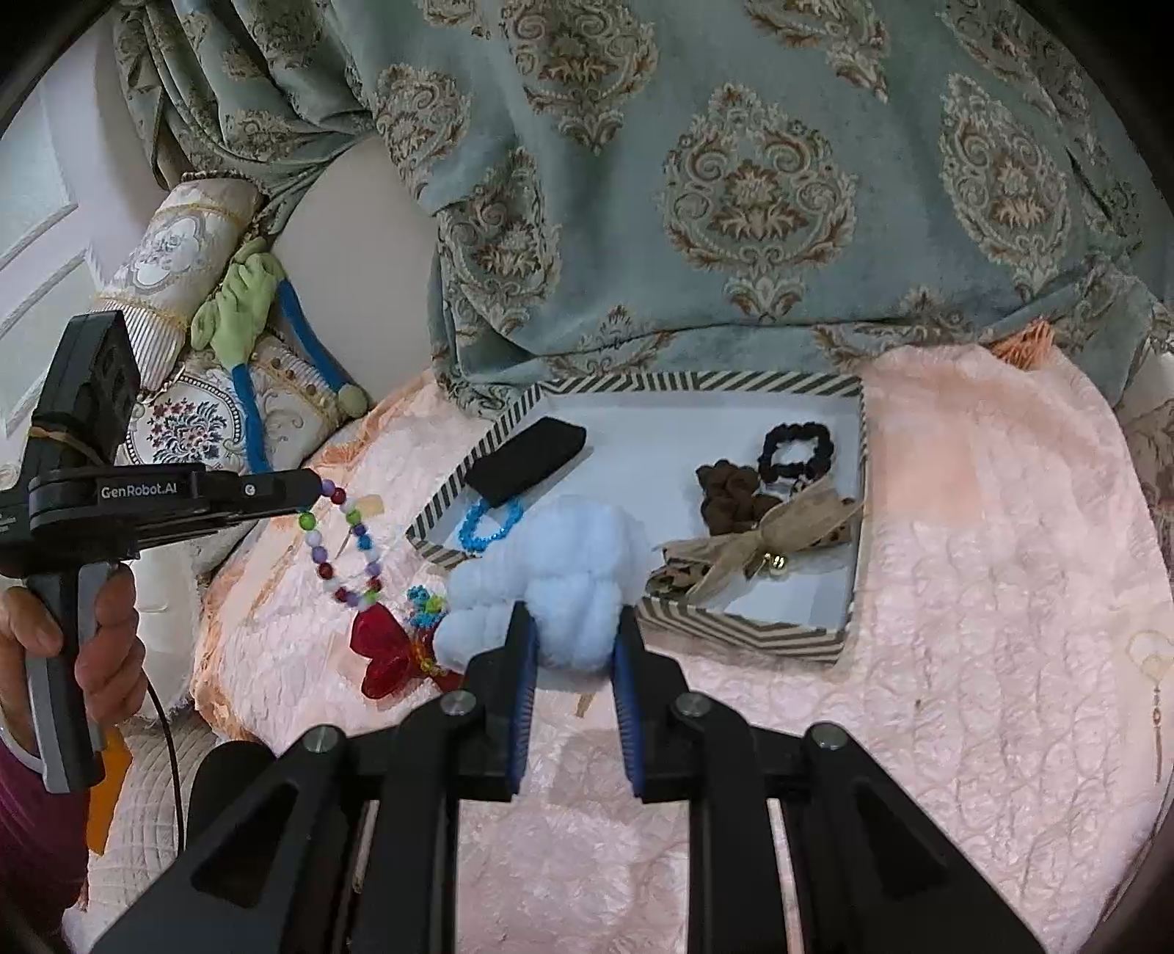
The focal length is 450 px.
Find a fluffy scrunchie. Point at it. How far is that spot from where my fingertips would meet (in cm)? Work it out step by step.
Where the fingertips would meet: pixel (570, 625), depth: about 12.9 cm
Fluffy scrunchie: pixel (558, 580), depth: about 11.7 cm
Ahead = object depth - fingertip depth = 11.7 - 12.9 = -1.2 cm
Right of the fingertips: about -0.3 cm
Down from the fingertips: about -1.6 cm
Straight-line distance = sqrt(ahead^2 + right^2 + down^2) = sqrt((-1.2)^2 + (-0.3)^2 + (-1.6)^2) = 2.0 cm
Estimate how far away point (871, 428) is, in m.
0.293
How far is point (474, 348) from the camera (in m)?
0.579
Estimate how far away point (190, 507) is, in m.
0.127
